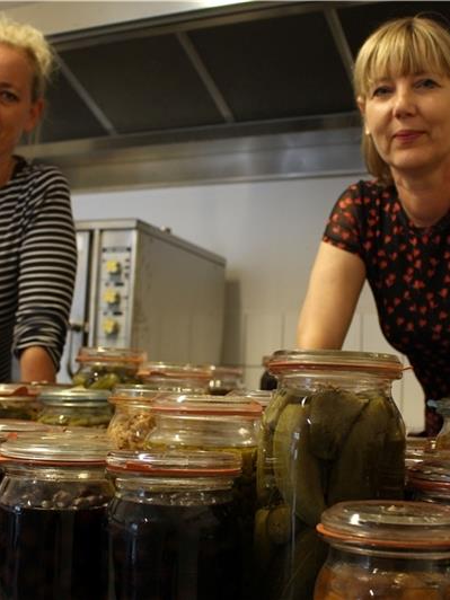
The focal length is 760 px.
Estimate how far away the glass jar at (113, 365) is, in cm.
102.3
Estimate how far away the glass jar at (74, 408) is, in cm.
85.1
